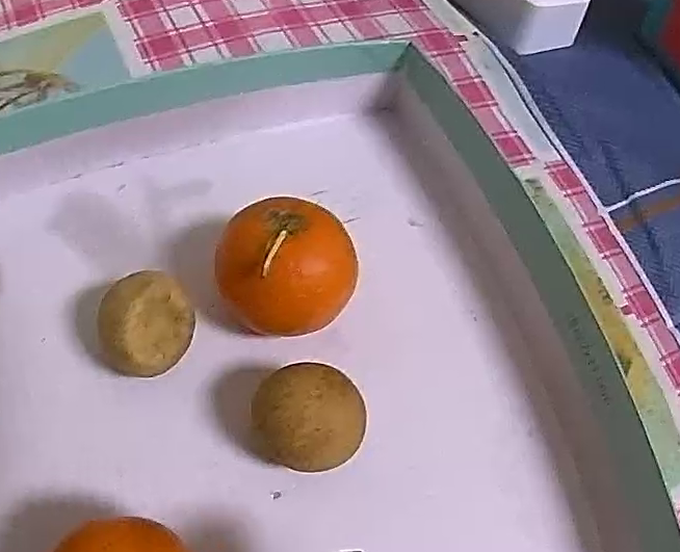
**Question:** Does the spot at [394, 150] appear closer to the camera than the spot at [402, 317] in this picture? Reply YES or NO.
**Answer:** NO.

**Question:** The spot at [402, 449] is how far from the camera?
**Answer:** 0.163 m.

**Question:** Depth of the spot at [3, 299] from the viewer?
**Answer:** 0.166 m.

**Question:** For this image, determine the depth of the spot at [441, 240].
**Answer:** 0.201 m.

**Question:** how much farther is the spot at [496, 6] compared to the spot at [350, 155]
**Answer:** 0.053 m.

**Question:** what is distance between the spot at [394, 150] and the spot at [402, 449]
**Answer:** 0.104 m.

